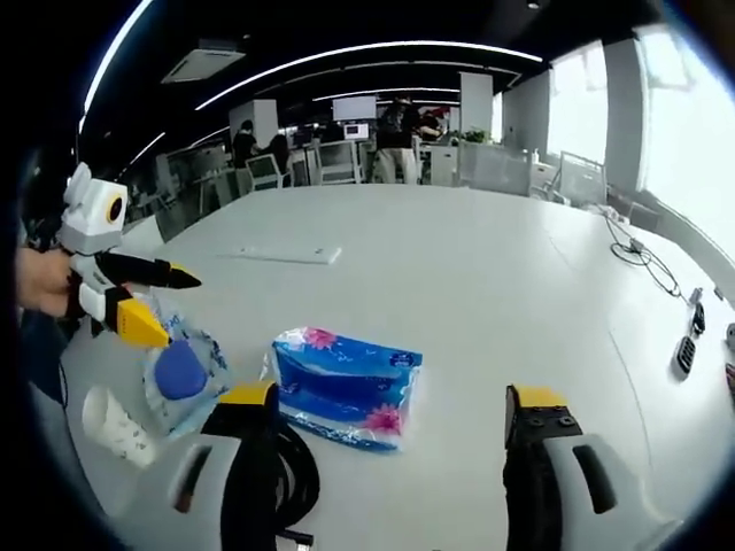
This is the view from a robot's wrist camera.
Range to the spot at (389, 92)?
Approximately 4131 mm
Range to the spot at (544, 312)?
Approximately 280 mm
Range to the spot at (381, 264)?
Approximately 393 mm
